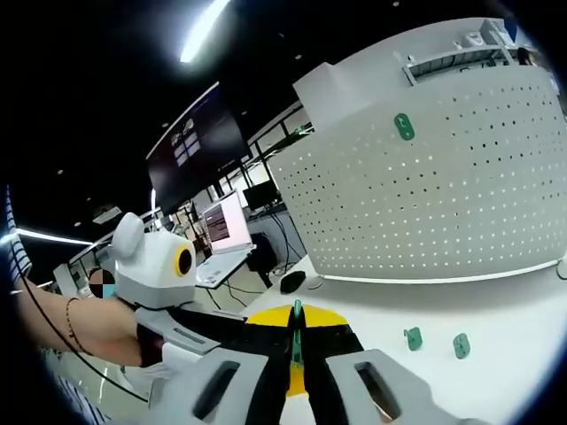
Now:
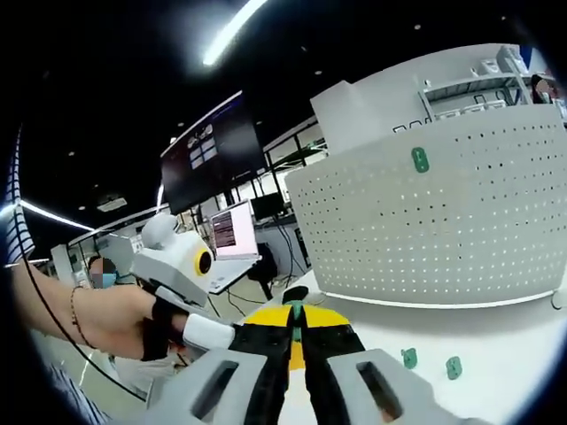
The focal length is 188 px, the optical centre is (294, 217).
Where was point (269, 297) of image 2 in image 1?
[268, 285]
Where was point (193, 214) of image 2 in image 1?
[188, 213]
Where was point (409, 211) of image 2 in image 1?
[399, 181]
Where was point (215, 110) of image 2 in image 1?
[195, 103]
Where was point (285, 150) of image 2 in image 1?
[273, 137]
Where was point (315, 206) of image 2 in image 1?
[302, 187]
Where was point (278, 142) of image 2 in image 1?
[265, 131]
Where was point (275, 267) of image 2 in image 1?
[275, 256]
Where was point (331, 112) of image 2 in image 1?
[315, 94]
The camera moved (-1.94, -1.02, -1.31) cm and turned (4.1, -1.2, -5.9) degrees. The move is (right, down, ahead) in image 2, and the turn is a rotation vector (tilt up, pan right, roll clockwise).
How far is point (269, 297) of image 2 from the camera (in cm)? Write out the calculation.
In image 1: (268, 285)
Lens distortion: too large to triangulate
Depth by eye: about 91.2 cm
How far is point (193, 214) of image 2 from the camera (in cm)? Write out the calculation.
In image 1: (188, 213)
Lens distortion: too large to triangulate
Depth by eye: about 365.8 cm
